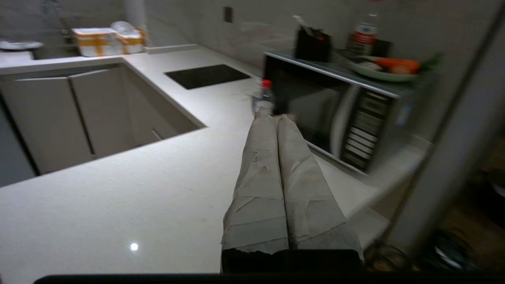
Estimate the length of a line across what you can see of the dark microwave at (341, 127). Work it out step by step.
True span ≈ 29.0 cm
Edge pixels: (336, 160), (350, 70)
Span in pixels = √((350 - 336)² + (160 - 70)²) = 91 px
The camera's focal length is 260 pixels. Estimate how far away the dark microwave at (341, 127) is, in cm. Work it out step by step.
Depth = focal length × true span / span in pixels = 260 × 29.0 / 91 = 82.9 cm
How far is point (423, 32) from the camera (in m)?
0.897
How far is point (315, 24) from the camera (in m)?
1.195
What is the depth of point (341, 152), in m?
0.839
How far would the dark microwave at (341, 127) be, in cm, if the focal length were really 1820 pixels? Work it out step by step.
Depth = focal length × true span / span in pixels = 1820 × 29.0 / 91 = 580.0 cm
